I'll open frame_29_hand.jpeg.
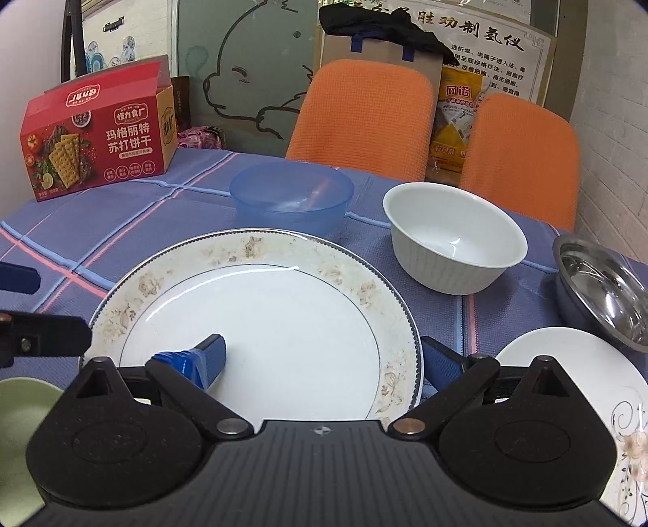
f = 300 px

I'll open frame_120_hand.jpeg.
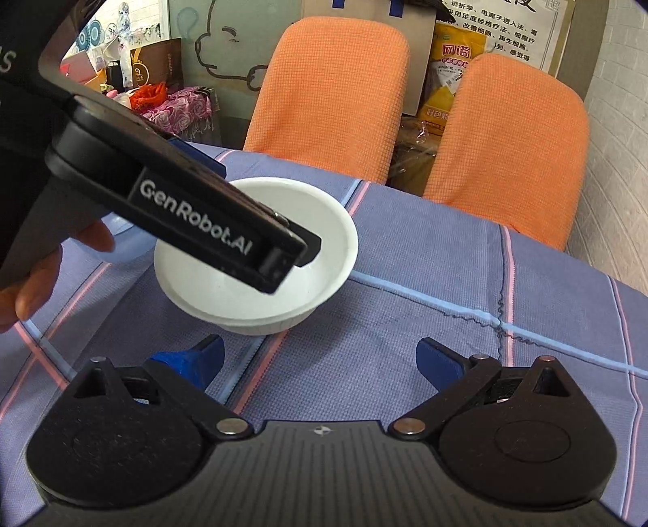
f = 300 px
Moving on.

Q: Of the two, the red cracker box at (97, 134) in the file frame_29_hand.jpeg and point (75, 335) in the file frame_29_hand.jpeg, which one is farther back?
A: The red cracker box at (97, 134) in the file frame_29_hand.jpeg
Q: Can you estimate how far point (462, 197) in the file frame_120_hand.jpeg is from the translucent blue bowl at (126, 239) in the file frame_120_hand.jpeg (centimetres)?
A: Roughly 66.3cm
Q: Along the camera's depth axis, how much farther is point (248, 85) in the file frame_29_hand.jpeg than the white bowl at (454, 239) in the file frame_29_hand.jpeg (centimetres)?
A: Roughly 98.3cm
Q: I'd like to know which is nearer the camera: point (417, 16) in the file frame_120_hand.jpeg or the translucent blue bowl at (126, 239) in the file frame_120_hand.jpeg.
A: The translucent blue bowl at (126, 239) in the file frame_120_hand.jpeg
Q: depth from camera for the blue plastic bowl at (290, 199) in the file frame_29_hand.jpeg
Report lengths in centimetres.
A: Roughly 28.1cm
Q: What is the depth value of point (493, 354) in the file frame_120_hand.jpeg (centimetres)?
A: Roughly 17.5cm
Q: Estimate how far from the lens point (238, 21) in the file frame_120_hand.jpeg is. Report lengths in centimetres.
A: Roughly 98.2cm
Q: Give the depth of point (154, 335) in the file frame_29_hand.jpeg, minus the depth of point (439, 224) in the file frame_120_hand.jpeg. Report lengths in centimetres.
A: -11.5cm
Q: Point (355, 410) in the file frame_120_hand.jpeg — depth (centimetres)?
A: Roughly 15.2cm
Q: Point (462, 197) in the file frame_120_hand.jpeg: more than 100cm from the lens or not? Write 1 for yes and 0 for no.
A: 0
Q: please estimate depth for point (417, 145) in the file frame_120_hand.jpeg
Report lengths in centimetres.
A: Roughly 83.2cm
